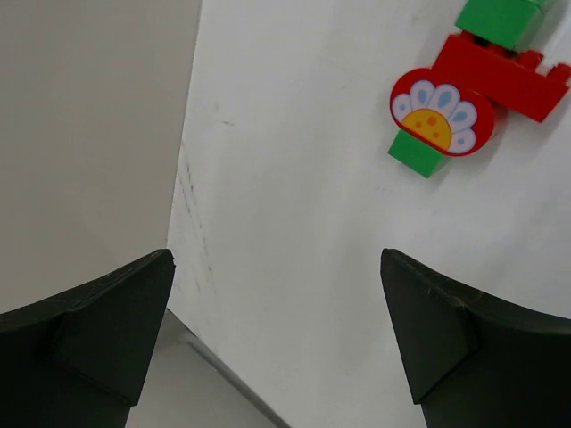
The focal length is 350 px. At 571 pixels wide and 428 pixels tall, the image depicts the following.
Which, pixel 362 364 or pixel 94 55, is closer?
pixel 94 55

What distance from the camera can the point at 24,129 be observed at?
0.270 metres

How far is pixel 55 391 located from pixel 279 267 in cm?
28.3

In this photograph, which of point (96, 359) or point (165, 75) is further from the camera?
point (165, 75)

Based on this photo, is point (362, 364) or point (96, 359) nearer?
point (96, 359)

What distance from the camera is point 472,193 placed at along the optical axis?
234mm

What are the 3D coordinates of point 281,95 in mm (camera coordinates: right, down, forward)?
(-6, -108, 306)

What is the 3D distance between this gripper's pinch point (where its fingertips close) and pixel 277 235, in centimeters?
19.7

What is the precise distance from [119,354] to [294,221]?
0.771 ft

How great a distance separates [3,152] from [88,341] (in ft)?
0.845

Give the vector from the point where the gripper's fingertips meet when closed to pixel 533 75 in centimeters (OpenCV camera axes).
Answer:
(12.5, -8.6, 1.8)

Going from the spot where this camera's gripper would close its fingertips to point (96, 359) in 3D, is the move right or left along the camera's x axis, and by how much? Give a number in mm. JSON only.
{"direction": "left", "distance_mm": 45}

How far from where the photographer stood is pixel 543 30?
19.4 centimetres

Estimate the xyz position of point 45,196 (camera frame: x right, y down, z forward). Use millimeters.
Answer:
(-216, -20, 309)

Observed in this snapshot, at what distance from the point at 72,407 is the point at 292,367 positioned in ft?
1.060

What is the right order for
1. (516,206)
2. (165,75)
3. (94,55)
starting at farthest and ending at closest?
1. (165,75)
2. (94,55)
3. (516,206)

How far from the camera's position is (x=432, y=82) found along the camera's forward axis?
197 mm

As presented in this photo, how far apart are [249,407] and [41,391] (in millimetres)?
512

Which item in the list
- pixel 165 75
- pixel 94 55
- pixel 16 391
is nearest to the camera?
pixel 16 391

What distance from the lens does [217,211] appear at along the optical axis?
1.287 feet

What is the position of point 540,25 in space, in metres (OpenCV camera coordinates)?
(0.131, -0.101, 0.180)

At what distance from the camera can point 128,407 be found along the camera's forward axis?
11.2 cm

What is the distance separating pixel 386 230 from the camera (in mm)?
277

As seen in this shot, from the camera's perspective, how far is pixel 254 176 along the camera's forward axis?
34.7 cm

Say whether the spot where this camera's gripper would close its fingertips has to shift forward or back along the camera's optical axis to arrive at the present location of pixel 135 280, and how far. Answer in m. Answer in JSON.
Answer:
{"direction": "back", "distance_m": 0.033}

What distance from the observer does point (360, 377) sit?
32.6 centimetres

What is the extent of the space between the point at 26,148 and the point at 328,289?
280 millimetres
